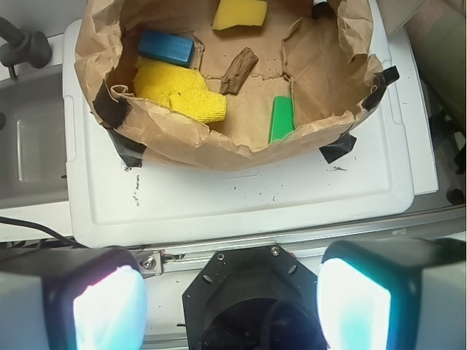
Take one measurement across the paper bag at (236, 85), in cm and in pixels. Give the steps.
True size ≈ 21.8 cm
Edges: (81, 85), (381, 85)
Apparent size = 381 − 81 = 300 px
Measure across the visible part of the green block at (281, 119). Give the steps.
True size ≈ 2.4 cm
Edges: (271, 119), (292, 119)
Apparent size = 292 − 271 = 21 px
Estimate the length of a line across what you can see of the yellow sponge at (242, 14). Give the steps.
True size ≈ 5.7 cm
Edges: (215, 14), (265, 14)
Apparent size = 265 − 215 = 50 px
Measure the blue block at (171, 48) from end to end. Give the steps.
True size ≈ 6.5 cm
Edges: (139, 41), (192, 54)
Apparent size = √((192 − 139)² + (54 − 41)²) = 55 px
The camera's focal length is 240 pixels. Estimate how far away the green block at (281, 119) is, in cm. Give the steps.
Depth = focal length × true size ÷ apparent size = 240 × 2.4 ÷ 21 = 27.4 cm
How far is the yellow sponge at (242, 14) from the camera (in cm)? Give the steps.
Depth = focal length × true size ÷ apparent size = 240 × 5.7 ÷ 50 = 27.4 cm
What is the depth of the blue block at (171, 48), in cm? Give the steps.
Depth = focal length × true size ÷ apparent size = 240 × 6.5 ÷ 55 = 28.4 cm
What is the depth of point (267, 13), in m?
0.288
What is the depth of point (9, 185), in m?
0.304
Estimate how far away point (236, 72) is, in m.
0.278
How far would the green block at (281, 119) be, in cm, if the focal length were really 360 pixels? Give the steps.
Depth = focal length × true size ÷ apparent size = 360 × 2.4 ÷ 21 = 41.1 cm
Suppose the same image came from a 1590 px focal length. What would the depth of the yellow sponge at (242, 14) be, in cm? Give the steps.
Depth = focal length × true size ÷ apparent size = 1590 × 5.7 ÷ 50 = 181.3 cm
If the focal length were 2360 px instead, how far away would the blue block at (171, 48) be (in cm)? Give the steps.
Depth = focal length × true size ÷ apparent size = 2360 × 6.5 ÷ 55 = 278.9 cm
